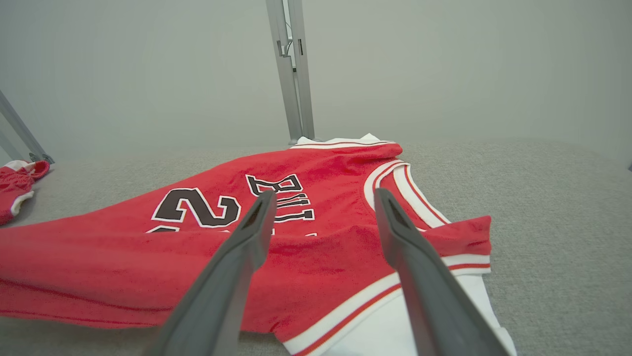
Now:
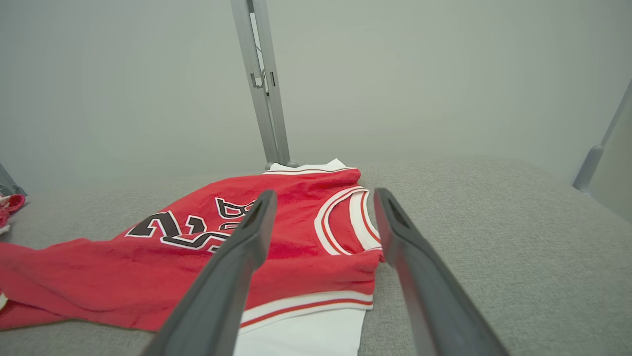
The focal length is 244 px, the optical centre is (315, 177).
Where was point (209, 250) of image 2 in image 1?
hidden
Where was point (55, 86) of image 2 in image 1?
[77, 52]
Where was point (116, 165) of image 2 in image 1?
[139, 135]
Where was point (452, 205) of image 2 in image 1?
[509, 192]
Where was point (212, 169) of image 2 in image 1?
[234, 143]
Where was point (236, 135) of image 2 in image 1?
[259, 107]
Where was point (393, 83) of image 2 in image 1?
[434, 53]
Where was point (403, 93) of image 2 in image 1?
[444, 65]
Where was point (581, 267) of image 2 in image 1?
out of view
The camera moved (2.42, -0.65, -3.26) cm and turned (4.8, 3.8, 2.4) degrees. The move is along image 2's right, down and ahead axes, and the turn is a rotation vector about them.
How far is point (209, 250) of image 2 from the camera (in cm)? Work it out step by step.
In image 1: hidden, so can't triangulate
Depth ≈ 23.4 cm
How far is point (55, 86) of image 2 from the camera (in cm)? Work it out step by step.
In image 1: (77, 52)
Lens distortion: too large to triangulate
Depth ≈ 66.1 cm
